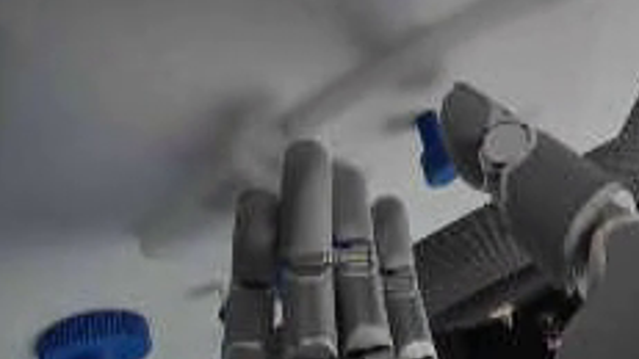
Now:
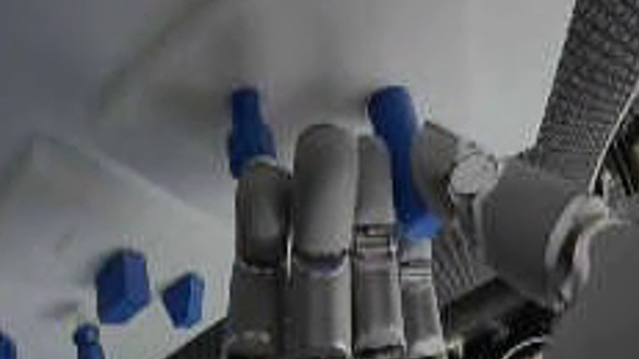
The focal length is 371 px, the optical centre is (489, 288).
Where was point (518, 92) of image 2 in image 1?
[613, 97]
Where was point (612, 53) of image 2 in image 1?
out of view
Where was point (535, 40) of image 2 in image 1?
[633, 59]
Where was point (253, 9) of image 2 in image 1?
[446, 48]
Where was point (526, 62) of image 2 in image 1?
[624, 75]
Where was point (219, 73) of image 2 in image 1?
[408, 94]
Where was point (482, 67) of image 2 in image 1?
[591, 82]
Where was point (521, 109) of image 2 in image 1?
[612, 109]
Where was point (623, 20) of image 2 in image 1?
out of view
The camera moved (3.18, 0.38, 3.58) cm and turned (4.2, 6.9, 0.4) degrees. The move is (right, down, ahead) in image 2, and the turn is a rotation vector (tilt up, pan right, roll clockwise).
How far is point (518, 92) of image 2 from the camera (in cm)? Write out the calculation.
Match in image 1: (613, 97)
Lens distortion: too large to triangulate
Estimated depth ≈ 17.3 cm
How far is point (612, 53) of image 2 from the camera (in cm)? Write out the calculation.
Match in image 1: out of view, so can't triangulate
Estimated depth ≈ 18.8 cm
